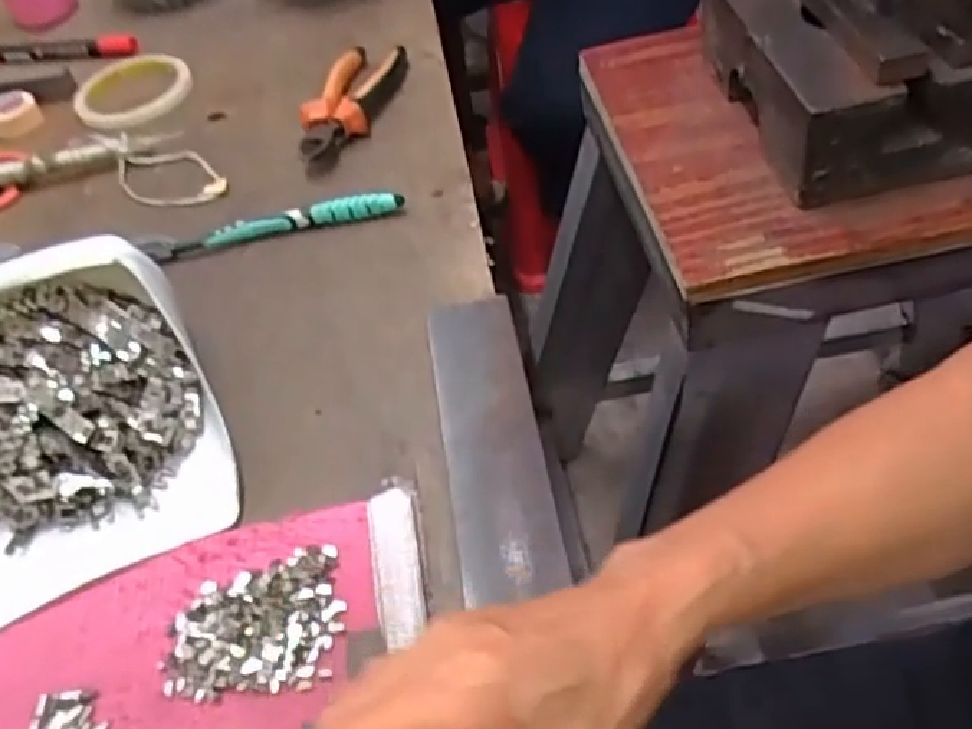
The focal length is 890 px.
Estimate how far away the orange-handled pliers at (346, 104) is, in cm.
69.2
